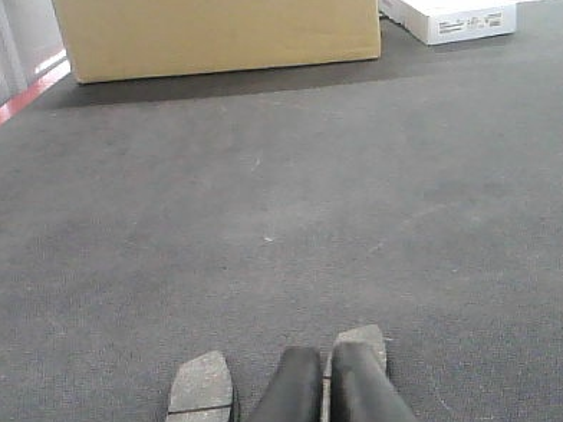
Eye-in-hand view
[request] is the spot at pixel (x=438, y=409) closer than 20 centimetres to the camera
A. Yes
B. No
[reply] B
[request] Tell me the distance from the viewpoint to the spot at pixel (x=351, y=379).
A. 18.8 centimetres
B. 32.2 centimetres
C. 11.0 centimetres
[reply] C
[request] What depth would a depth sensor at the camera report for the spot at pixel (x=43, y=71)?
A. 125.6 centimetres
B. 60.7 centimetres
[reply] A
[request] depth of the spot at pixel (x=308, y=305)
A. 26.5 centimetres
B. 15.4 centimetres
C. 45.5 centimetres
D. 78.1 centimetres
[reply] C
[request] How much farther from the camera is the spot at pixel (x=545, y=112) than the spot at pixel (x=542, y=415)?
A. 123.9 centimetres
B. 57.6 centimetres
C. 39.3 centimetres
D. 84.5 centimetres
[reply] C
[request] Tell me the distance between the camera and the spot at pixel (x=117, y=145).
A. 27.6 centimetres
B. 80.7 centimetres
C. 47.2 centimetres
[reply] B
